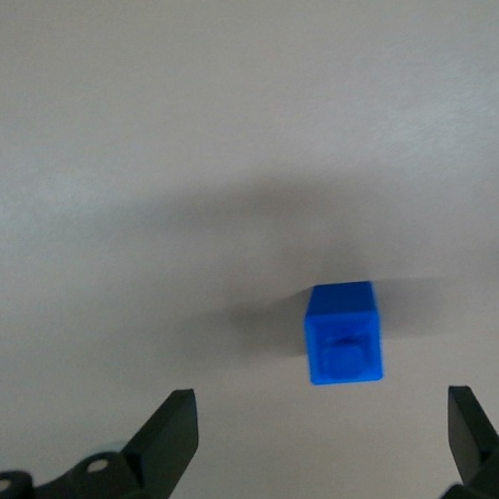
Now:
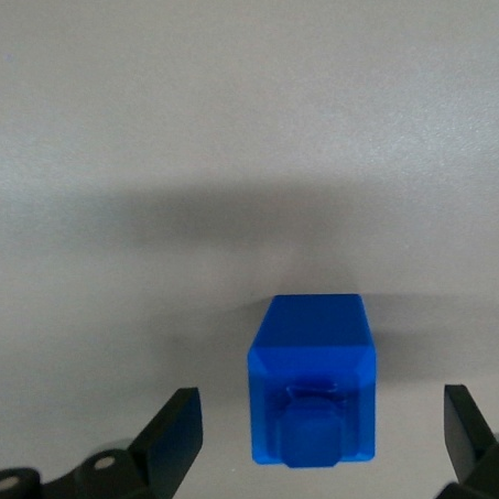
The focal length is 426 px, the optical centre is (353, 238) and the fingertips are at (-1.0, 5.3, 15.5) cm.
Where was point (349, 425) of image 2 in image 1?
[365, 355]
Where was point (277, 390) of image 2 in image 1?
[322, 339]
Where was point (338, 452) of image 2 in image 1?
[359, 370]
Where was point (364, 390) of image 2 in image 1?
[373, 336]
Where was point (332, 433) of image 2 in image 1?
[355, 359]
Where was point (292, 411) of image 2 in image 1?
[332, 348]
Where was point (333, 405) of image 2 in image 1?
[355, 344]
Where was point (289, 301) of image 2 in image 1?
[324, 288]
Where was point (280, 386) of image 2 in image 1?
[324, 337]
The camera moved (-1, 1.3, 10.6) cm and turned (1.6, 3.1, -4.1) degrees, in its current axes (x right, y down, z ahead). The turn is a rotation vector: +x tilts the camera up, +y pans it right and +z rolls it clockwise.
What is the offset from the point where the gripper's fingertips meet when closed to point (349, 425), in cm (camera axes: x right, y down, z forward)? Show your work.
Same point in image 1: (365, 355)
Lens distortion: small
Without the rotation = (365, 355) rotated by (-1.6, -3.1, 4.1) degrees = (333, 368)
Parallax in y = 368 - 425 = -57 px
Pixels from centre = 368 - 238 = 130 px
Depth = (focal length * move down - pixels from centre * move ahead) / parallax = (426 * 1.3 - 130 * 10.6) / (-57) = (553.8 - 1378) / (-57) = -824.2 / (-57) = 14.5 cm
Right of the camera = (x - centre x) * depth / focal length = (349 - 353) * 14.5 / 426 = -0.1 cm
Down from the camera = (y - centre y) * depth / focal length = (425 - 238) * 14.5 / 426 = 6.4 cm
From the fingertips = (right, down, depth) - fingertips = (-0.1, 6.4, 14.5) - (-1.0, 5.3, 15.5) = (0.9, 1.1, -1.0) cm
Between the fingers? yes
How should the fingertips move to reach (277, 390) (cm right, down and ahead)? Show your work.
Same point in image 1: (322, 339)
Lens distortion: small
Without the rotation = (322, 339) rotated by (-1.6, -3.1, 4.1) degrees = (291, 349)
Parallax in y = 349 - 390 = -41 px
Pixels from centre = 349 - 238 = 111 px
Depth = (focal length * move down - pixels from centre * move ahead) / parallax = (426 * 1.3 - 111 * 10.6) / (-41) = (553.8 - 1176.6) / (-41) = -622.8 / (-41) = 15.2 cm
Right of the camera = (x - centre x) * depth / focal length = (277 - 353) * 15.2 / 426 = -2.7 cm
Down from the camera = (y - centre y) * depth / focal length = (390 - 238) * 15.2 / 426 = 5.4 cm
From the fingertips = (right, down, depth) - fingertips = (-2.7, 5.4, 15.2) - (-1.0, 5.3, 15.5) = (-1.7, 0.1, -0.3) cm
Between the fingers? yes
